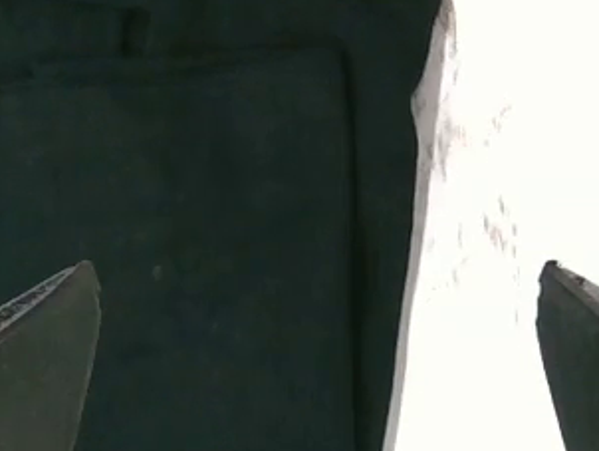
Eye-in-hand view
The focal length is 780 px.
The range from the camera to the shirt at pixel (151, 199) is 0.285 m.
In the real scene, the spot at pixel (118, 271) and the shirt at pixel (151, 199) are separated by 0.030 m, point to point.
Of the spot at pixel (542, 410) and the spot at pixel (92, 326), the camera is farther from the spot at pixel (542, 410).
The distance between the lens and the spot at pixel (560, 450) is 0.252 m.
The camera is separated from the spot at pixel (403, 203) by 0.264 m.
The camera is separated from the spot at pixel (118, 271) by 0.291 m.
